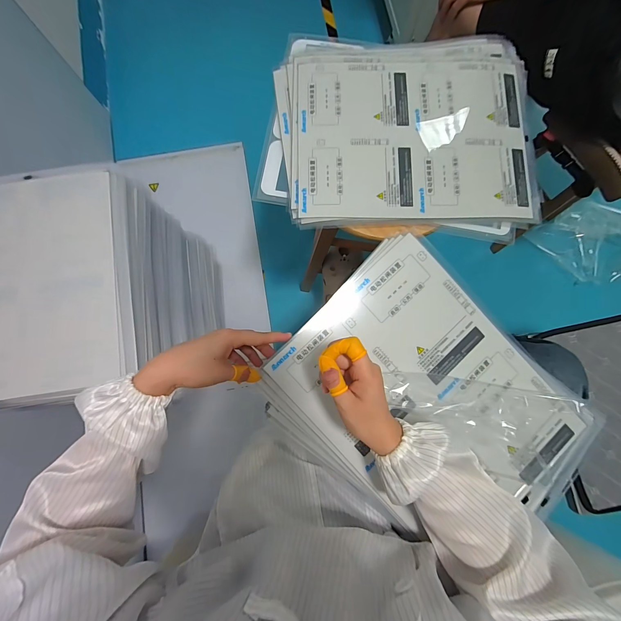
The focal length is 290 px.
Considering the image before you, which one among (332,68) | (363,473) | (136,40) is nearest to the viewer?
(363,473)

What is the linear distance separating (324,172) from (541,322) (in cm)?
114.1

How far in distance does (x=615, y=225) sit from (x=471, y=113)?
1086 mm

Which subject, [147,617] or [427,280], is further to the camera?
[427,280]

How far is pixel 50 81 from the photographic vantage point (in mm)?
802

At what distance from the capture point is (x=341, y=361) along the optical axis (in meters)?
0.322

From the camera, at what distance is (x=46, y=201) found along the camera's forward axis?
0.514 meters

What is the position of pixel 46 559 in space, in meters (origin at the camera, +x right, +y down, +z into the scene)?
(-0.209, 0.197, 0.231)

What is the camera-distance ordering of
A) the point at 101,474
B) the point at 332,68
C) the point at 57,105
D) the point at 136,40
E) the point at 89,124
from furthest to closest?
the point at 136,40 > the point at 89,124 > the point at 57,105 > the point at 332,68 > the point at 101,474

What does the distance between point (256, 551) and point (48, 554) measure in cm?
18.1

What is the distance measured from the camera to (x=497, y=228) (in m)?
0.470

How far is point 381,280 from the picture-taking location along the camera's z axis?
0.403 metres

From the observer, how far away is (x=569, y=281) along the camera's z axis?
1.072m

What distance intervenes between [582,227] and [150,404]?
1.433 meters

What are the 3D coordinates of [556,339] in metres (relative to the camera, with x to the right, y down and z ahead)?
(0.490, 0.057, 0.581)

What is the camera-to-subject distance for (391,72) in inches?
19.14

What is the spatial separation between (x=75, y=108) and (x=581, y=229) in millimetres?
1744

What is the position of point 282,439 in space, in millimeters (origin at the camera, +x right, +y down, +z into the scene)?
(-38, 178, 404)

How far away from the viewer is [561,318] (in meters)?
1.100

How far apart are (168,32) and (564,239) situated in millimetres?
2174

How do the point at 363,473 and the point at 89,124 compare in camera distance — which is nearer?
the point at 363,473

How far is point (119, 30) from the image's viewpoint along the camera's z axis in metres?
1.459

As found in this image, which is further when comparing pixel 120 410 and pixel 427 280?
pixel 427 280
